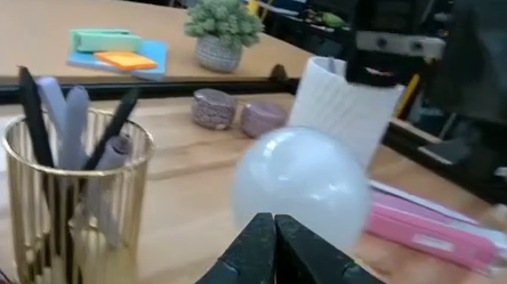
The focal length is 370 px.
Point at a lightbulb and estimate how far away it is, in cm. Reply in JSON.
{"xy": [302, 180], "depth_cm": 14.0}
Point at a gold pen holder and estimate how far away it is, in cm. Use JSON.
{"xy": [73, 237], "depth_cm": 20.0}
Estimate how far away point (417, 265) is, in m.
0.349
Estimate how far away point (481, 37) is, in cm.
16.7
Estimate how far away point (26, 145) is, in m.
0.210
